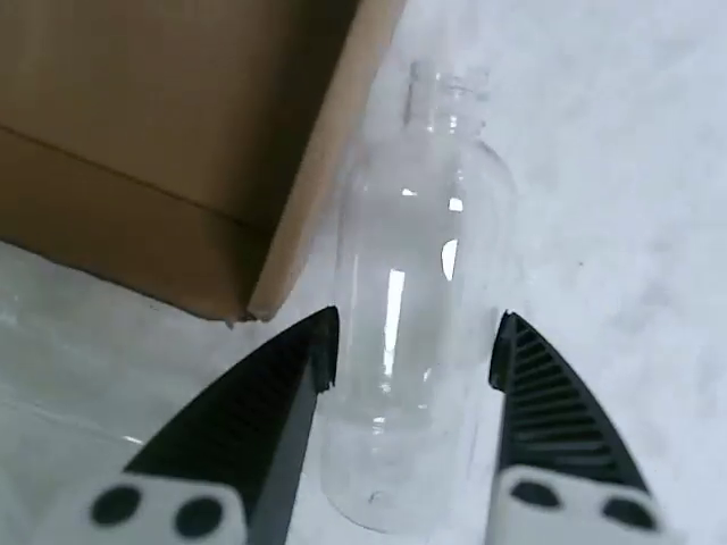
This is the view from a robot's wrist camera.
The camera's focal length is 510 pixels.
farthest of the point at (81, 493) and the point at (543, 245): The point at (543, 245)
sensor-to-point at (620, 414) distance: 166mm
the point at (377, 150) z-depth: 147mm
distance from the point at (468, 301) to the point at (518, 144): 48mm
